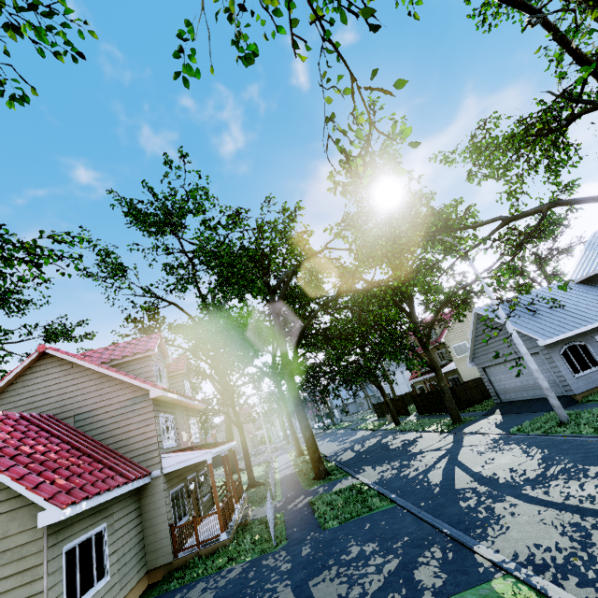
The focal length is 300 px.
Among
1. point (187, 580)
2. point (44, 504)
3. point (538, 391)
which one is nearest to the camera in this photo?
point (44, 504)

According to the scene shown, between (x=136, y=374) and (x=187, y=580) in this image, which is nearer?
(x=187, y=580)

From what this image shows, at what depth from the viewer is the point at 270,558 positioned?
30.3 ft

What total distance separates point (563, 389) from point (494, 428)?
4081 mm

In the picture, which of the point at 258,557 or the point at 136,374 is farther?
the point at 136,374

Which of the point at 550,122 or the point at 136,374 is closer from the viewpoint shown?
the point at 550,122

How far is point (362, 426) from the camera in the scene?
41.5 meters

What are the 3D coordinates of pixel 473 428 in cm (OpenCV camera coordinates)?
(1043, 774, 1789)

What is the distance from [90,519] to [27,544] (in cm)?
176

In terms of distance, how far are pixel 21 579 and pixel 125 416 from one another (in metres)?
6.11

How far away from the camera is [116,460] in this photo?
10961mm

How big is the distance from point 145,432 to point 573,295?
2571 cm

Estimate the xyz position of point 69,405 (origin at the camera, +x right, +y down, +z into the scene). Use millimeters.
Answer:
(-9440, 4364, 12305)

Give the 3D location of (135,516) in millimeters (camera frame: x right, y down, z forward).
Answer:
(-5814, 7703, 10602)

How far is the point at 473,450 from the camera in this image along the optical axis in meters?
13.6

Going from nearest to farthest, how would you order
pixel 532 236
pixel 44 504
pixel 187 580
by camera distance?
pixel 44 504, pixel 187 580, pixel 532 236

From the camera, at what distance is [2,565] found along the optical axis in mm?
6500

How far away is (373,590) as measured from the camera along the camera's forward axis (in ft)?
20.3

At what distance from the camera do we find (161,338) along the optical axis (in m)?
15.1

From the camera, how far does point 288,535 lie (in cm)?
1066

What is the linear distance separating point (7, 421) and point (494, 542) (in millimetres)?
13806

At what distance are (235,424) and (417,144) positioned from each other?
2436 centimetres

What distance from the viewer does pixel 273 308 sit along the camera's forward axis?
70.5 ft
